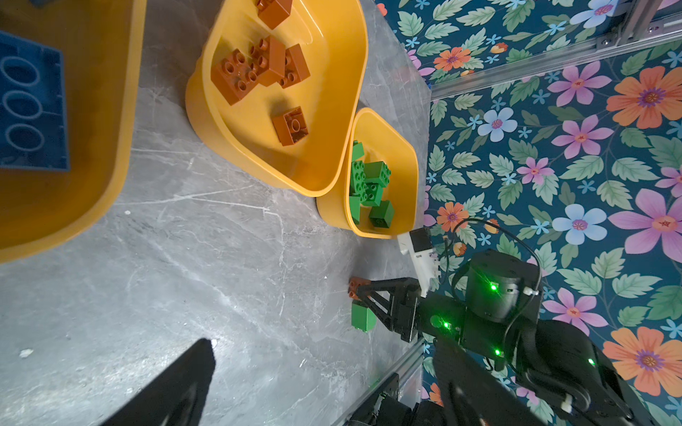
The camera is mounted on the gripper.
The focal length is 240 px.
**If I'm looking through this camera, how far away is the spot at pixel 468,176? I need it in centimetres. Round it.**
73 centimetres or so.

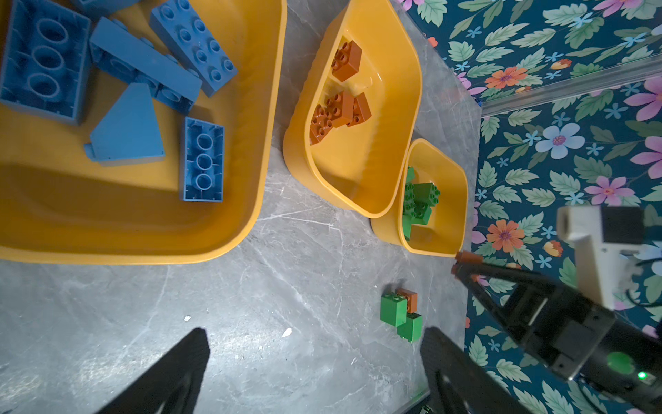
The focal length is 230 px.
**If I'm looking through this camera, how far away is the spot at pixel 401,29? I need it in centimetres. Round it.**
31 centimetres or so.

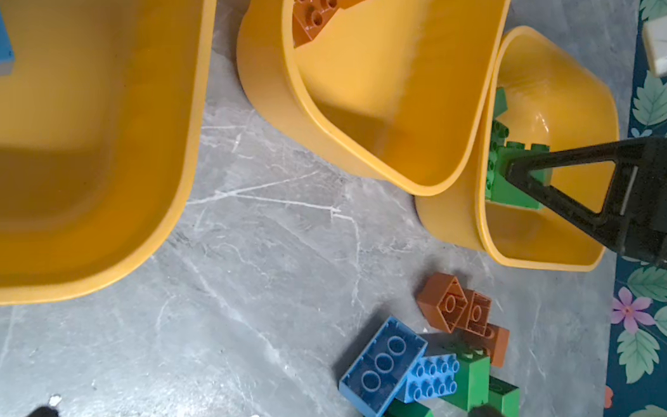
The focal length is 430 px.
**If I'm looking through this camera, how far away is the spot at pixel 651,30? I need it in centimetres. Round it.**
28 centimetres or so.

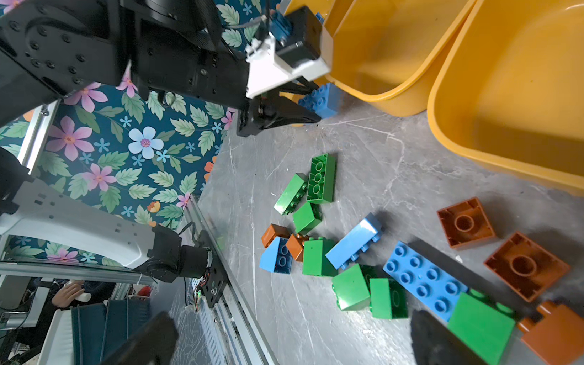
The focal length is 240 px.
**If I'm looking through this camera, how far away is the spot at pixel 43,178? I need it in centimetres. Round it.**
60 centimetres or so.

